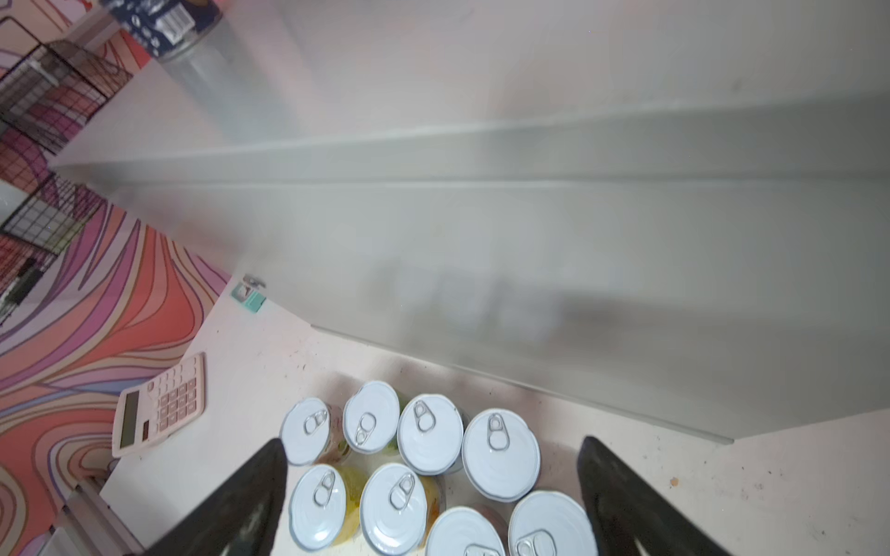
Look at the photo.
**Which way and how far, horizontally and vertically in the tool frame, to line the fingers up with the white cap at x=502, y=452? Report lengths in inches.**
Right: 3 in and down: 8 in

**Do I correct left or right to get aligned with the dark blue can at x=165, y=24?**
Left

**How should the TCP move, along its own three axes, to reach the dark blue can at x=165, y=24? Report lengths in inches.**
Left: 8 in, up: 6 in and forward: 10 in

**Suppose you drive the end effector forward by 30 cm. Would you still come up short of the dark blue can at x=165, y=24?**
No

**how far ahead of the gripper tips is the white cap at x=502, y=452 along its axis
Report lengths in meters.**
About 0.14 m

